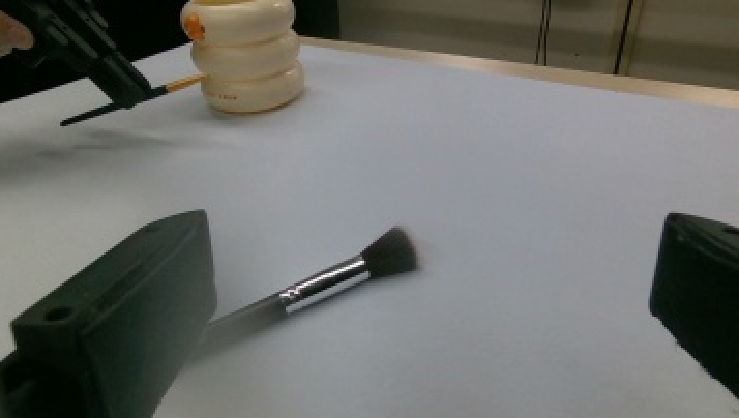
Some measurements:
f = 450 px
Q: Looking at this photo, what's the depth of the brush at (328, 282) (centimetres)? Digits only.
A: 23
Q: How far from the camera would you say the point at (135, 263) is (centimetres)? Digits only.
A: 7
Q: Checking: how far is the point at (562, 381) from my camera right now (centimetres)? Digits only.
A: 18
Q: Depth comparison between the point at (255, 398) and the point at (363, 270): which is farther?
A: point at (363, 270)
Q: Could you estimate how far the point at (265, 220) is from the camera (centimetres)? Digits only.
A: 29
